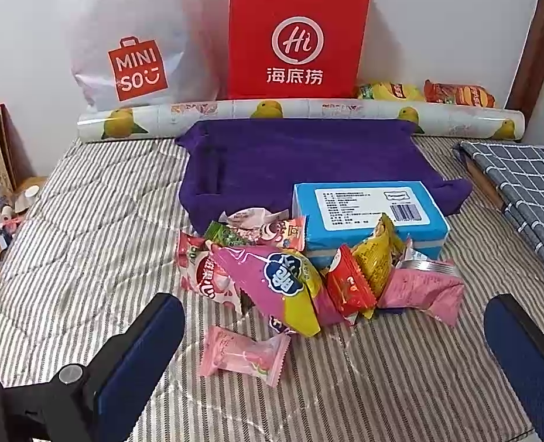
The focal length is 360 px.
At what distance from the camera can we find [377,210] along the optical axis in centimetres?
36.2

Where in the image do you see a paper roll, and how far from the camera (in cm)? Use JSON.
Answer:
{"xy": [300, 115], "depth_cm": 56.6}

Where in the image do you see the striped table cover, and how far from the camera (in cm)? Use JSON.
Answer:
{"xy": [106, 255], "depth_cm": 38.3}

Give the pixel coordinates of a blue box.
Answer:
[370, 215]

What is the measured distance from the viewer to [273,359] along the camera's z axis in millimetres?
273

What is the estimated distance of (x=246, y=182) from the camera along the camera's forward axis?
48.2cm

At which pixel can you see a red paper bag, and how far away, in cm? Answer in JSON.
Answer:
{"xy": [297, 32], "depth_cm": 52.2}

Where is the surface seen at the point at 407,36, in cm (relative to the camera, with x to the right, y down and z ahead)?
(27.1, -38.4, 63.7)

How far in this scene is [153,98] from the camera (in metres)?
0.546

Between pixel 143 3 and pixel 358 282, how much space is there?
47.7 centimetres

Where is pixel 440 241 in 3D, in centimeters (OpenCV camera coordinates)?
(18.0, 2.4, 35.7)

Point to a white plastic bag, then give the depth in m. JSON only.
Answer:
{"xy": [130, 32], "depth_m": 0.471}

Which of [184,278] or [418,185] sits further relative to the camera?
[418,185]

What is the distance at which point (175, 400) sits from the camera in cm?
26.6

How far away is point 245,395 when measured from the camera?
273 mm

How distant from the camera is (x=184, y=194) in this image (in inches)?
15.96

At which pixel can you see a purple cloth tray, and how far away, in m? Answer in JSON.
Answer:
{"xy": [294, 155], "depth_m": 0.539}

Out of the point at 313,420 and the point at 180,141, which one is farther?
the point at 180,141

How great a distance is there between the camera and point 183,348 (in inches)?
11.94

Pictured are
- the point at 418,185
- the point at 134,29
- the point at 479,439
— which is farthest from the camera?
the point at 134,29

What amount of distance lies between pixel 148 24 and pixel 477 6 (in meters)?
0.661

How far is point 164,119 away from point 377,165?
343 mm

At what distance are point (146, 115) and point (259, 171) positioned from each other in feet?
0.702
